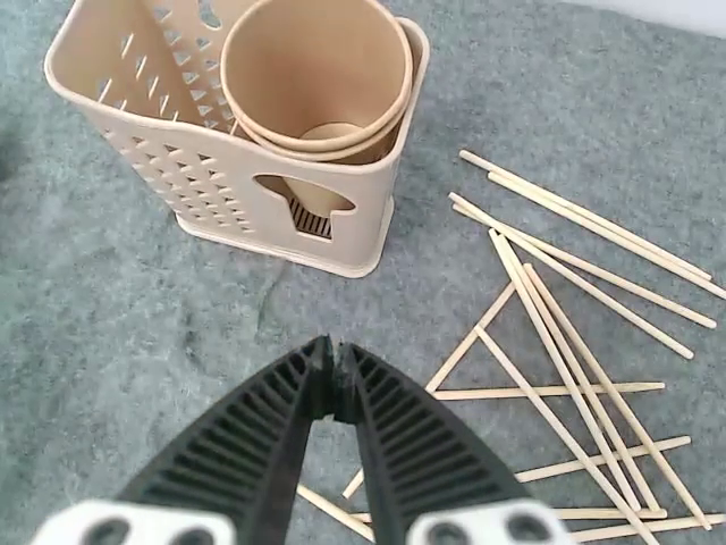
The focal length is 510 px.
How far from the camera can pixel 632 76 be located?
16.09 inches

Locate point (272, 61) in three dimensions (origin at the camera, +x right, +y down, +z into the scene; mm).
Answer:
(-40, -97, 244)

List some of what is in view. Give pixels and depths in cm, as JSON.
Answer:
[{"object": "basket", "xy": [170, 170], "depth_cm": 26.1}]

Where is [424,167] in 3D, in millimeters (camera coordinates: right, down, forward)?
(50, -74, 383)

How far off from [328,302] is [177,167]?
14.0 centimetres

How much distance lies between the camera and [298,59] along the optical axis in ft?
0.83

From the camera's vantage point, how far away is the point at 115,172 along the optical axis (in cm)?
38.6

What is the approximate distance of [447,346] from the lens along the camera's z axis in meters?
0.34

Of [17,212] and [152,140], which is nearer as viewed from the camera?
[152,140]

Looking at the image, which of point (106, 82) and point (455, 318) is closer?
point (106, 82)

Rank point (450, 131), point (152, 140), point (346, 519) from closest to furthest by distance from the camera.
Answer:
point (152, 140), point (346, 519), point (450, 131)

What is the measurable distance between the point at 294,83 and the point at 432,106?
0.17 meters

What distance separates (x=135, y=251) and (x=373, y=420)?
311 millimetres

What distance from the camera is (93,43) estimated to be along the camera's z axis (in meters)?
0.23

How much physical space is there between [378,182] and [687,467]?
0.27 metres

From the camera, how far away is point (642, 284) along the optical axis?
35.8cm

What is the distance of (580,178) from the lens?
381mm

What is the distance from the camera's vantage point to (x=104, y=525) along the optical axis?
73mm
